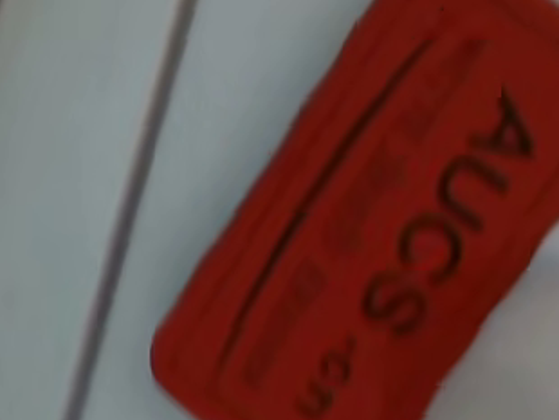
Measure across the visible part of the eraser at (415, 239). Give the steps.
True size ≈ 5.3 cm
Opposite edges: (282, 145), (499, 299)
Apparent size = √((499 - 282)² + (299 - 145)²) = 266 px
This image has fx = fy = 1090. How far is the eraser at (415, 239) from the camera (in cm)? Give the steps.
Depth = focal length · true size / apparent size = 1090 · 5.3 / 266 = 21.7 cm
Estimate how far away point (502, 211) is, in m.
0.214
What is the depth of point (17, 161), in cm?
24.4
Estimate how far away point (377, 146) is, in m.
0.215
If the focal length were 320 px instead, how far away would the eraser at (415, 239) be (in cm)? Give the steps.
Depth = focal length · true size / apparent size = 320 · 5.3 / 266 = 6.4 cm
